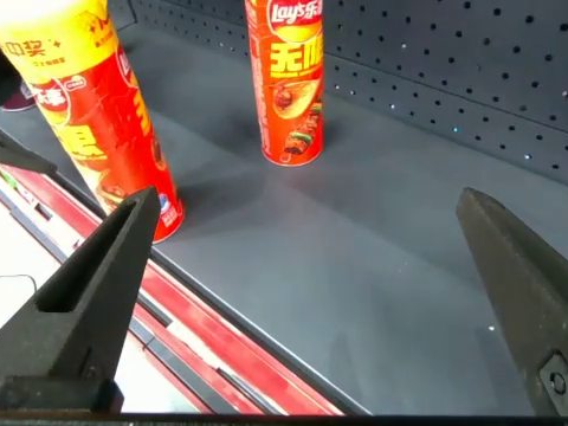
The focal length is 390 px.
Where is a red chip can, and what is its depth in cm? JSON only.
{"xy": [56, 36], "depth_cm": 20.6}
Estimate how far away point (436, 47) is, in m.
0.375
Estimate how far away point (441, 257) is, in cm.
33.3
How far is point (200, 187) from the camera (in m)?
0.408
